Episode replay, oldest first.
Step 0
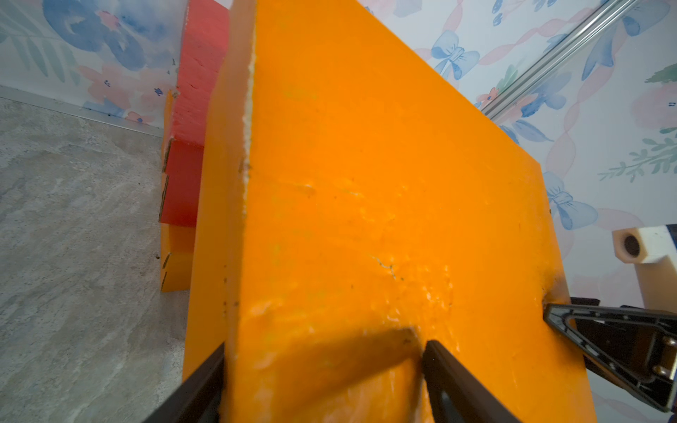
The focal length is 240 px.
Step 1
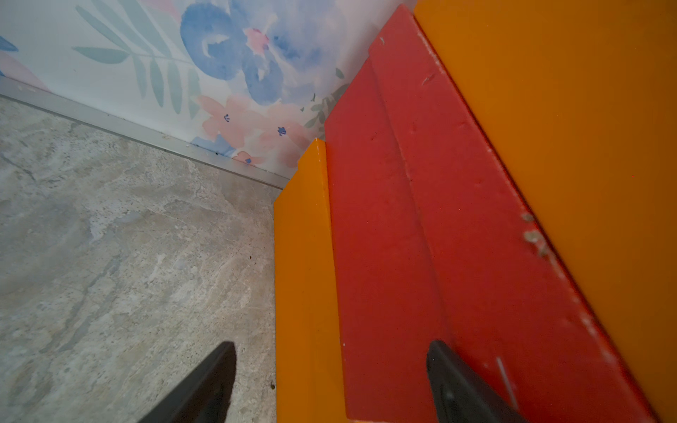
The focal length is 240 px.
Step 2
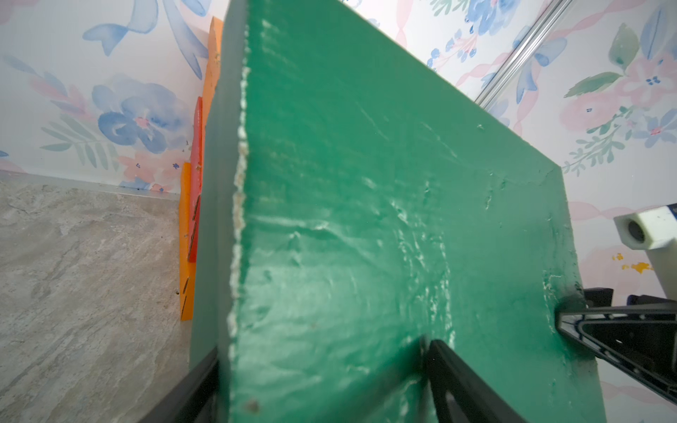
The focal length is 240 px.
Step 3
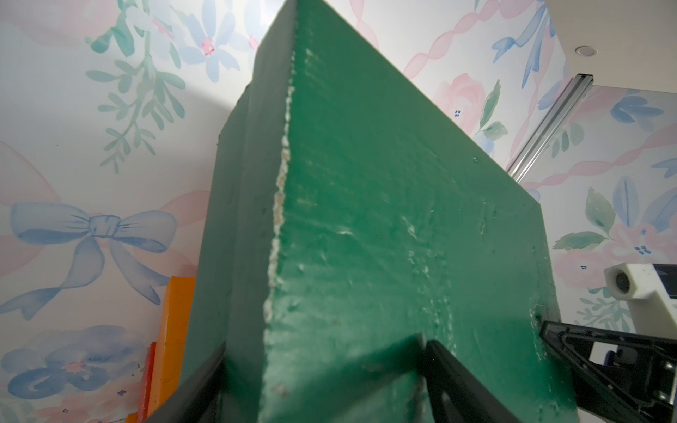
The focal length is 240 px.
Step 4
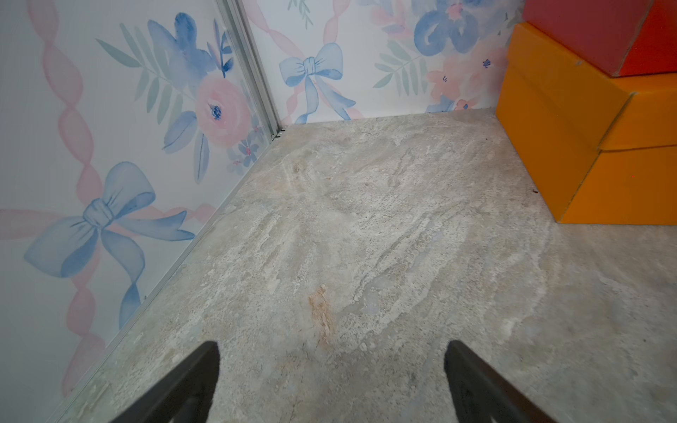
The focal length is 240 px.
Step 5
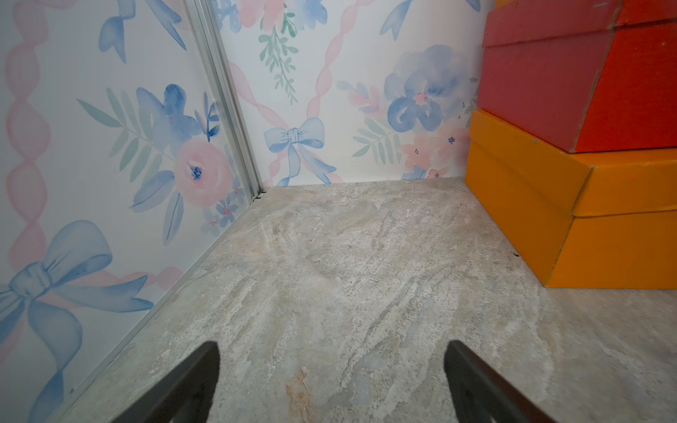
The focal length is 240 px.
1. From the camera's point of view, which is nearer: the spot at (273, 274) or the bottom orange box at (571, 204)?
The bottom orange box at (571, 204).
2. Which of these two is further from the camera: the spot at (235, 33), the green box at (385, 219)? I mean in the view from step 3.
The spot at (235, 33).
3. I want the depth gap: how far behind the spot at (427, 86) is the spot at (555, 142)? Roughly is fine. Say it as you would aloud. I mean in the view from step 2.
Forty-eight centimetres.
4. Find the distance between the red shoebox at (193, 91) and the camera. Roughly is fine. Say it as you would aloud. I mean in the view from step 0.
Twenty-one centimetres.
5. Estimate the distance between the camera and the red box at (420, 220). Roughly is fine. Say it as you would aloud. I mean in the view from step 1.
Twelve centimetres.
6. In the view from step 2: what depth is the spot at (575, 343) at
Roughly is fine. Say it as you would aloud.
Twenty-one centimetres.
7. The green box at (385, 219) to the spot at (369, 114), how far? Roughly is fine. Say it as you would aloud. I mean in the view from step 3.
Four centimetres.
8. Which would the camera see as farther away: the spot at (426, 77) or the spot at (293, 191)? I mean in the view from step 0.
The spot at (426, 77).
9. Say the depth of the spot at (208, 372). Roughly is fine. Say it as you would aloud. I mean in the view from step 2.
Seven centimetres.
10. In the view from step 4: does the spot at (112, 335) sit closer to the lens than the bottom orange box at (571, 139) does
Nope.
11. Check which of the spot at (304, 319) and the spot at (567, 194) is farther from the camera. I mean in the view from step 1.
The spot at (304, 319).
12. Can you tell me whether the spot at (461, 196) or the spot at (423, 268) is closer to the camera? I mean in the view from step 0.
The spot at (423, 268).
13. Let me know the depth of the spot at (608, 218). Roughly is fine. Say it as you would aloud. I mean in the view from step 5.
Nineteen centimetres.
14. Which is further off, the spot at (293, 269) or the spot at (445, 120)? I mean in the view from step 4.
The spot at (445, 120).
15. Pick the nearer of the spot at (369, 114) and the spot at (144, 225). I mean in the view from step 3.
The spot at (369, 114).
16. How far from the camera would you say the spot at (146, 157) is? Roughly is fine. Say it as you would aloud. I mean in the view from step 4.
Thirty-two centimetres.
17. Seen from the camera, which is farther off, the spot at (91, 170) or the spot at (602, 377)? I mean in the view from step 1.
The spot at (91, 170).
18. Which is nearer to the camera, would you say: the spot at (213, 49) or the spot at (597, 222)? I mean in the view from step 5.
The spot at (597, 222).
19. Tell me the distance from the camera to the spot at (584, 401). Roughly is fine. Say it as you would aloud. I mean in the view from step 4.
Fifteen centimetres.
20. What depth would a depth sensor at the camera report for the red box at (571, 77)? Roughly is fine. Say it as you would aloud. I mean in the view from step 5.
Nineteen centimetres.
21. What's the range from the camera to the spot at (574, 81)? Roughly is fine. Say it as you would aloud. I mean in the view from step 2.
Fifty-eight centimetres.
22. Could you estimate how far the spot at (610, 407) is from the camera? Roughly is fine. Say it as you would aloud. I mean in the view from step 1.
Six centimetres.
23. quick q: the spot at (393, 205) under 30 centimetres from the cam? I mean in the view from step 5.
Nope.
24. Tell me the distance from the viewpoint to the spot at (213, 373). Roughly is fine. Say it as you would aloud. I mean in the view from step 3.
Seven centimetres.
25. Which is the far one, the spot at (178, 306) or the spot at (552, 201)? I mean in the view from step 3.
The spot at (552, 201).
